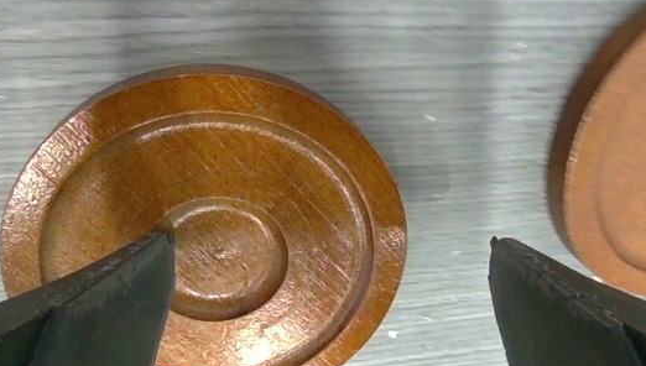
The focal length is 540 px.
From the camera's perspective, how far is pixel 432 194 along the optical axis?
16.5cm

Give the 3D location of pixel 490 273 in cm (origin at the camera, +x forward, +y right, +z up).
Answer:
(15.0, 4.8, -2.6)

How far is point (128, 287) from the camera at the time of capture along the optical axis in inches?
4.72

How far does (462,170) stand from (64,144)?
0.11m

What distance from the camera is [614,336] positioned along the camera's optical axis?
8.2cm

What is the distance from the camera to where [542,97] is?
15.9 centimetres

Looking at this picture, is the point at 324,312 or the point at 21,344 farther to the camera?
the point at 324,312

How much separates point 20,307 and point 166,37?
71mm

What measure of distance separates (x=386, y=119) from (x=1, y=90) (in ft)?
0.32

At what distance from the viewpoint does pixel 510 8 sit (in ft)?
0.48

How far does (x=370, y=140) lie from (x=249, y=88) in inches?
1.56

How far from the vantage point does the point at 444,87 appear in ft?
0.50

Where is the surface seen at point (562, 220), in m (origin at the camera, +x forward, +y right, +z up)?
(0.169, 0.077, -0.012)

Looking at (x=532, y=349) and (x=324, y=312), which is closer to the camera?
(x=532, y=349)

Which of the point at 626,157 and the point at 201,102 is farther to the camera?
the point at 626,157

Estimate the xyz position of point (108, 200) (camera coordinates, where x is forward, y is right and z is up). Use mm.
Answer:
(140, -55, -5)

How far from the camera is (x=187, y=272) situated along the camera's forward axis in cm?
15.1

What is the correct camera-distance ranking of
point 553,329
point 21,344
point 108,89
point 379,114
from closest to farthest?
point 21,344 < point 553,329 < point 108,89 < point 379,114

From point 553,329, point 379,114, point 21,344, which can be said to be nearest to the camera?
point 21,344

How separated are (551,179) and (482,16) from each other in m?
0.06

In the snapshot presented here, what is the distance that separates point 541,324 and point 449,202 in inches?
2.41

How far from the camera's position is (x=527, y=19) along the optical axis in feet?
0.48

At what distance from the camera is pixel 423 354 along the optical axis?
19.1 centimetres
